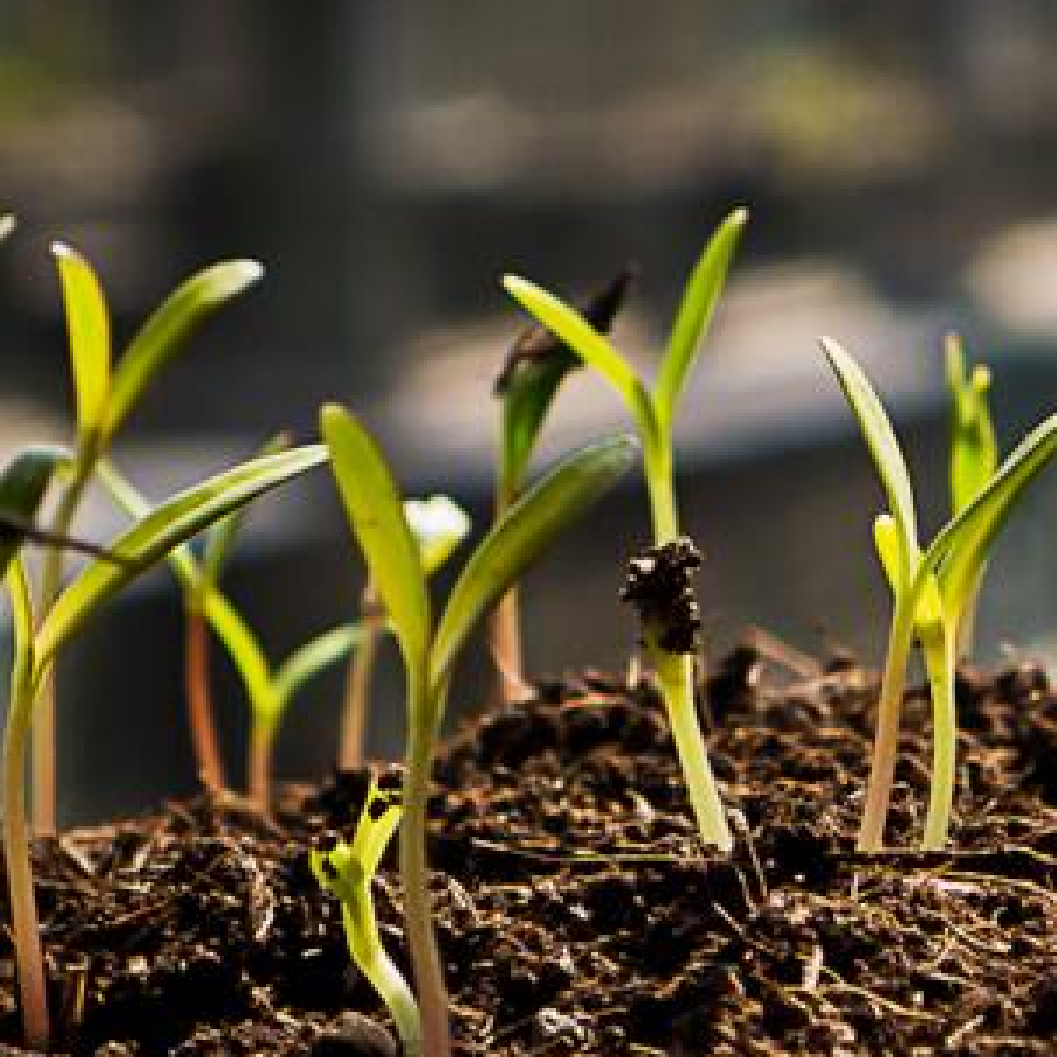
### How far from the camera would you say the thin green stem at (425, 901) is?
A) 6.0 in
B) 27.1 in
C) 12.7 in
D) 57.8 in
C) 12.7 in

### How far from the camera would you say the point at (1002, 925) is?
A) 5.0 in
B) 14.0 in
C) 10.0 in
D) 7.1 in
B) 14.0 in

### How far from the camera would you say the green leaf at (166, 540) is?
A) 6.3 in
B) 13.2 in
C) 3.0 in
B) 13.2 in

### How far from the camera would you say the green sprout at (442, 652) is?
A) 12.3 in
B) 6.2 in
A) 12.3 in

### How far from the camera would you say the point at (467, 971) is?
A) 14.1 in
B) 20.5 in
A) 14.1 in

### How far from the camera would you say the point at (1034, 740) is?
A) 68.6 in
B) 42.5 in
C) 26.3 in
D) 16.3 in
D) 16.3 in

